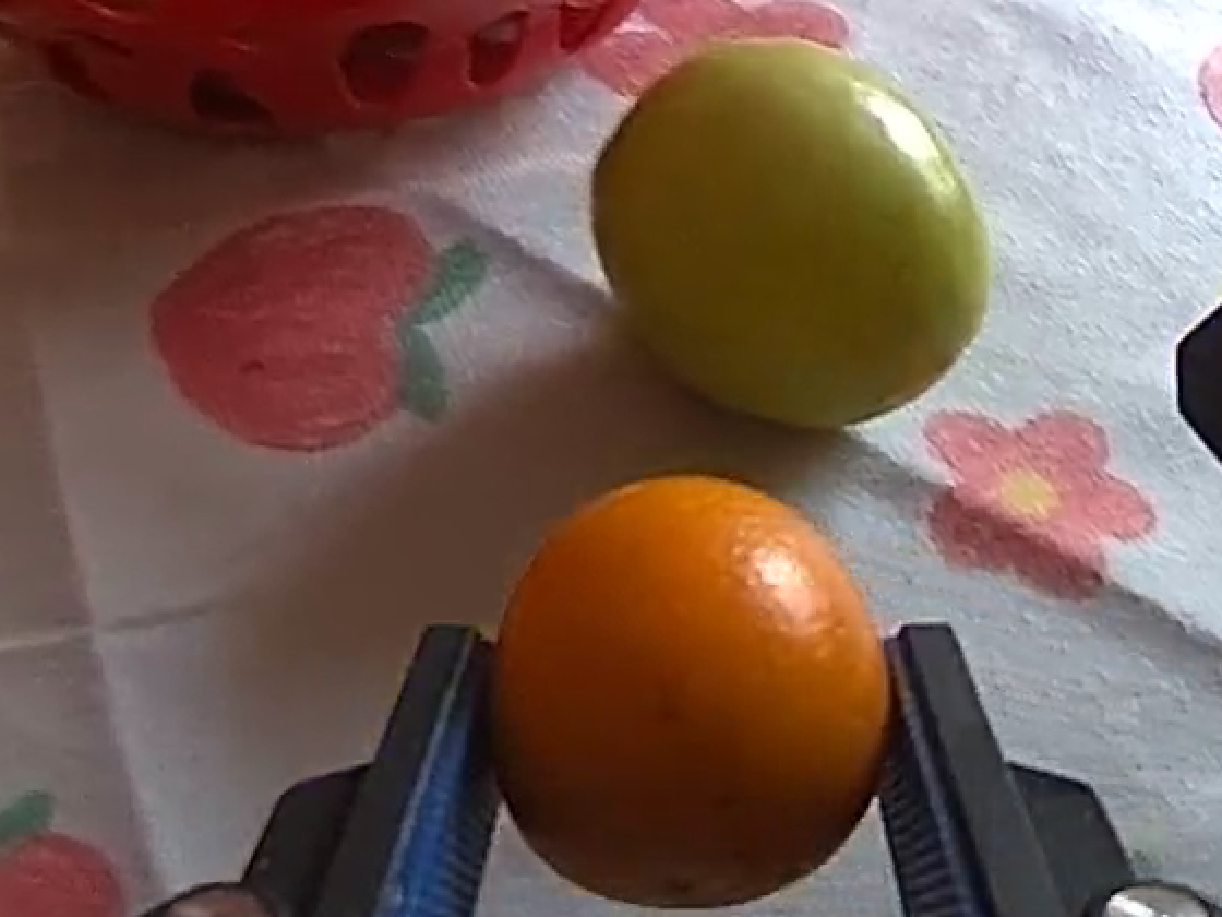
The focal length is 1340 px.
[request] Rebuilding this photo as paper cutout layers, should the small orange at [690, 693] be placed behind the green fruit at [788, 263]?
Options: yes | no
[reply] no
[request] Turn the image a quarter turn counterclockwise. Which of the green fruit at [788, 263] or the small orange at [690, 693] would then be further right?
Options: the green fruit | the small orange
[reply] the small orange
[request] Assuming the small orange at [690, 693] and the green fruit at [788, 263] were identical in real size, which would cover more pixels, the small orange at [690, 693] or the green fruit at [788, 263]?
Options: the green fruit | the small orange
[reply] the small orange
